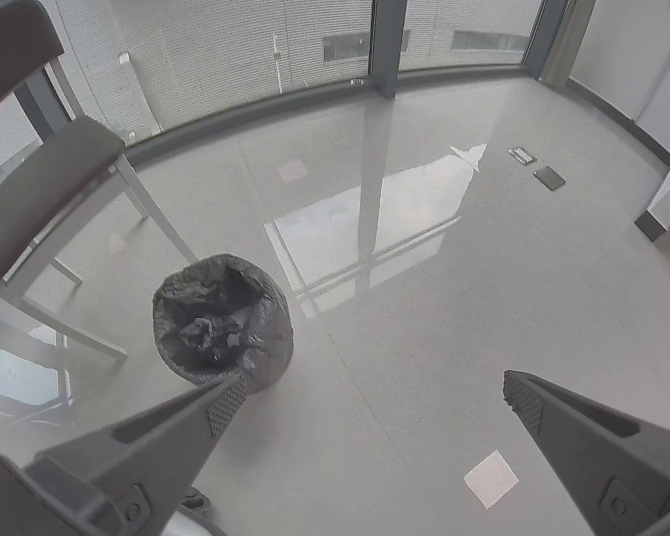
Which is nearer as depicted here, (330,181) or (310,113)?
(330,181)

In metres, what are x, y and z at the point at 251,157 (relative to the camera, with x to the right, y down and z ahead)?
(-0.340, -0.430, 1.021)

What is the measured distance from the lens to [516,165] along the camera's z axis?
960 mm

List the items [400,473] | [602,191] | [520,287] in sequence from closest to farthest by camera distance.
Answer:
1. [400,473]
2. [520,287]
3. [602,191]

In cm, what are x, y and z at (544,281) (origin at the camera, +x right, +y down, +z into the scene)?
(63.9, 5.5, 69.4)

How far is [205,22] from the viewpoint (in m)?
0.775

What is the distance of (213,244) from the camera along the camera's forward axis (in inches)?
32.52

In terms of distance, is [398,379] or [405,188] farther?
[405,188]

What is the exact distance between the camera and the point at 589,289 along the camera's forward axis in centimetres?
66.3

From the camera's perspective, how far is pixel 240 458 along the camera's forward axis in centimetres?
54.3

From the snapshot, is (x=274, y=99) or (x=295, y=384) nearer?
(x=295, y=384)

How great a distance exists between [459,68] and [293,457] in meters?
2.057

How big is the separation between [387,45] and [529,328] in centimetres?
131.2

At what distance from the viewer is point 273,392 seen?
24.24 inches

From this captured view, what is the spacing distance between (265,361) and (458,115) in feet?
4.498

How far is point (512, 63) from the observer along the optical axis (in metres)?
1.486

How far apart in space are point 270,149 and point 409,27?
3.311 feet

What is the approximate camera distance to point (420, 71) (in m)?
1.290

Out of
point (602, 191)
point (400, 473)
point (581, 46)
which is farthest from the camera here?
point (581, 46)

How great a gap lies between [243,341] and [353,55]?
1393 mm

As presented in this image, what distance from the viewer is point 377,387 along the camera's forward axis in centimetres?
60.6

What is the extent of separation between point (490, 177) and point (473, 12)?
119.3 cm

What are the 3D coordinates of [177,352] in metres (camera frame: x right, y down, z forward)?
(-0.272, 0.147, 0.436)
